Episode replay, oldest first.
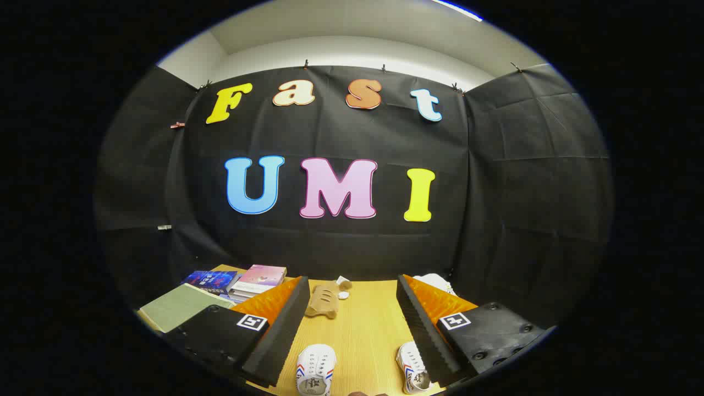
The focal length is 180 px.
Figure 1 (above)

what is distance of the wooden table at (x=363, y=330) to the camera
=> Approximately 16.3 inches.
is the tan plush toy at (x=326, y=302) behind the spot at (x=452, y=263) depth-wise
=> Nope.
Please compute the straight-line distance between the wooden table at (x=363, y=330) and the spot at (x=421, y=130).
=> Approximately 42.7 inches.
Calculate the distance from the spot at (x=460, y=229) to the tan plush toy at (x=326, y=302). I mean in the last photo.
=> Approximately 33.6 inches.
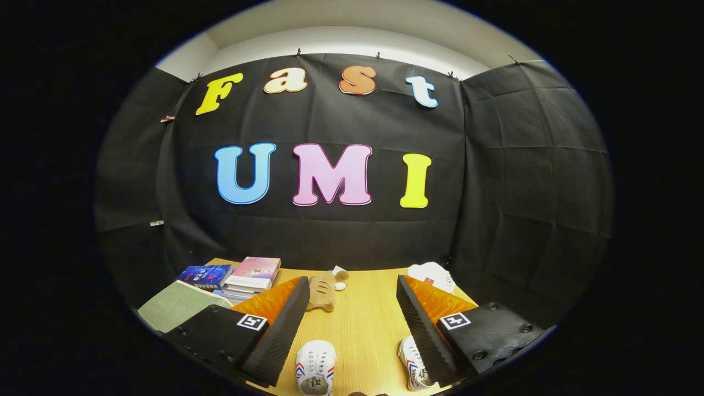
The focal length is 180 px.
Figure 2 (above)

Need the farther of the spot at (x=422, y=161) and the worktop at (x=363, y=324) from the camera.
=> The spot at (x=422, y=161).
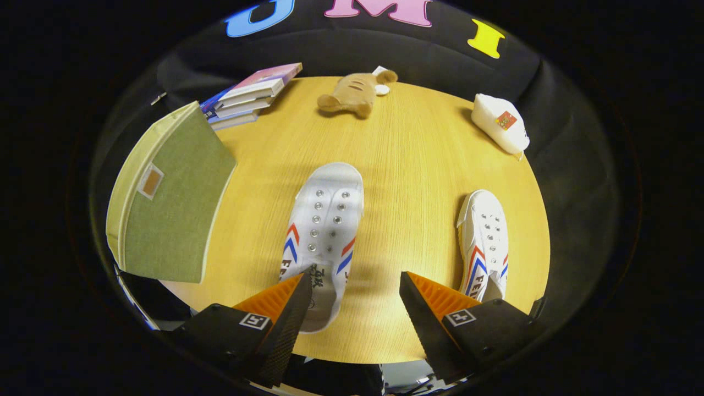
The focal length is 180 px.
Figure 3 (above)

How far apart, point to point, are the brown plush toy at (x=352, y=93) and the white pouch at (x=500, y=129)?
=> Approximately 14.1 inches.
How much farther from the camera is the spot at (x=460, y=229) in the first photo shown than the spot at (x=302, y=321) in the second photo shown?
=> 20.8 inches.
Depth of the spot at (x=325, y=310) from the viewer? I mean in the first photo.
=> Approximately 18.7 inches.
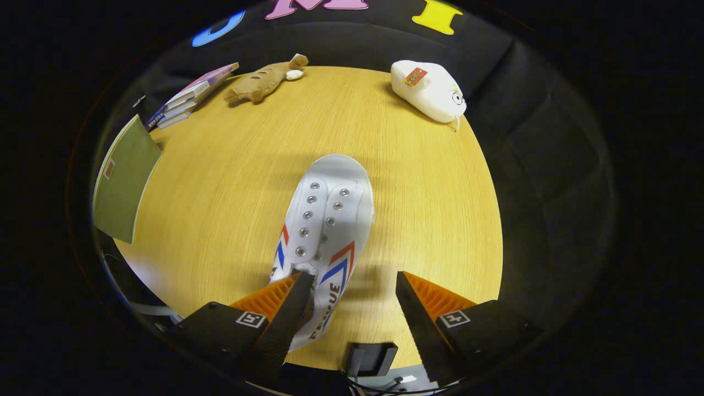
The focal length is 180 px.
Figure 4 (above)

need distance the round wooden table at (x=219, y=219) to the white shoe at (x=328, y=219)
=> Approximately 6.3 inches.
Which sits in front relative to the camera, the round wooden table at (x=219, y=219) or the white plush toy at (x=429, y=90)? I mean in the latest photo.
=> The round wooden table.
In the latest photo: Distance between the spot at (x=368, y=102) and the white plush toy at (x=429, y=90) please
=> Approximately 5.3 inches.
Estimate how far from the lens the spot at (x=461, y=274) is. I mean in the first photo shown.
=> Approximately 35.3 inches.
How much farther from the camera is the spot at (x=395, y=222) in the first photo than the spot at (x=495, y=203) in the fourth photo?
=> 25.2 inches.
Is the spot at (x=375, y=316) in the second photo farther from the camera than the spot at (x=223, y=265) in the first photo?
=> Nope.
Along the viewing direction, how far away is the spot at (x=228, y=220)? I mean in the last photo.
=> Approximately 7.6 inches.
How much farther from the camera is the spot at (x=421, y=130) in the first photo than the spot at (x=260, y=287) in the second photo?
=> 17.7 inches.
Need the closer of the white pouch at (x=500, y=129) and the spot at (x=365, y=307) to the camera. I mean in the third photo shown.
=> The spot at (x=365, y=307).
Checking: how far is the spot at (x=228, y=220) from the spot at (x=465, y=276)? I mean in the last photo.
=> Approximately 12.6 inches.
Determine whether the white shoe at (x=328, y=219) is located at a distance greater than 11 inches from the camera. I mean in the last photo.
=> Nope.
